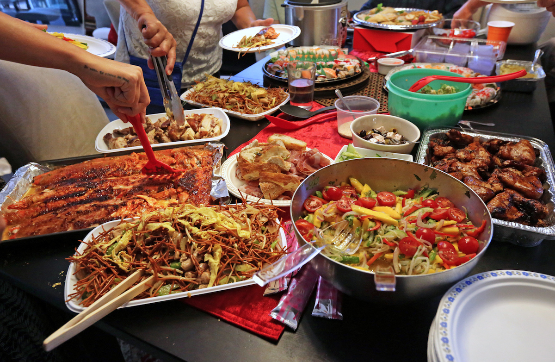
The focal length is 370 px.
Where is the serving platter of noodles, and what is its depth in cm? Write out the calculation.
Pixel: (175, 253)
Edge pixels: (67, 273), (282, 231)
Apparent span = √((282 − 67)² + (273 − 231)²) = 219 px
True span ≈ 32.6 cm
Distance = focal length × true span / apparent span = 370 × 32.6 / 219 = 55.1 cm
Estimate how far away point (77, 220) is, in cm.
63.9
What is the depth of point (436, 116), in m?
0.811
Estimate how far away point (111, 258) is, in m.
0.540
